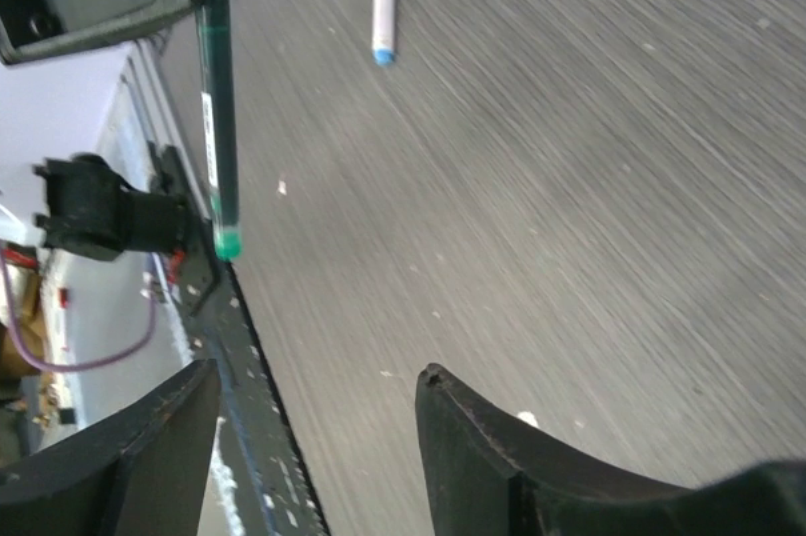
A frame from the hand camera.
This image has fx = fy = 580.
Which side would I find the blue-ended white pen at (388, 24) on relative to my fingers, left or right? right
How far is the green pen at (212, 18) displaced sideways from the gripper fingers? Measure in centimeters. left: 2.7
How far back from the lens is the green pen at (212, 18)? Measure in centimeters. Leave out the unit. 15.4
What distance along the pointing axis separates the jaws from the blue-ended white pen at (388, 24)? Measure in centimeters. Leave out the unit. 30.3
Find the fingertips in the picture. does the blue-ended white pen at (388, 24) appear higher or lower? higher
